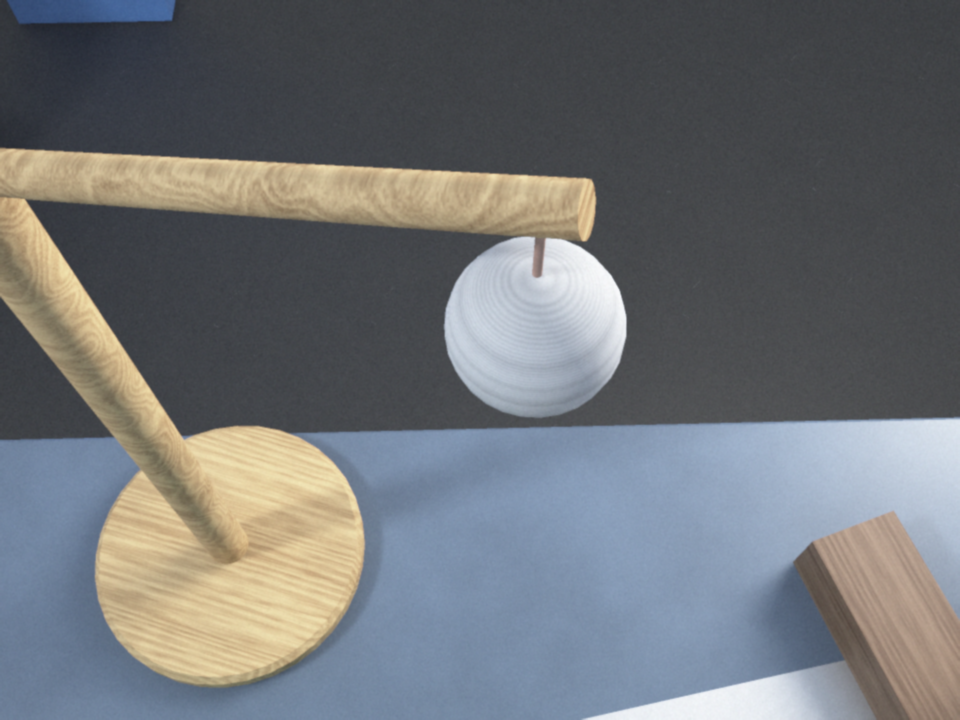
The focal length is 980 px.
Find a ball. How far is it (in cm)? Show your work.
Position in the image: (535, 328)
Opposite edges: (445, 327), (625, 327)
Span in pixels = 625 - 445 = 180 px
True span ~ 3.8 cm
Distance = focal length * true span / span in pixels = 980 * 3.8 / 180 = 20.7 cm
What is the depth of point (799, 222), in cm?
158.4
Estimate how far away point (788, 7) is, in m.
1.818
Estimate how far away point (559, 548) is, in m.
0.498
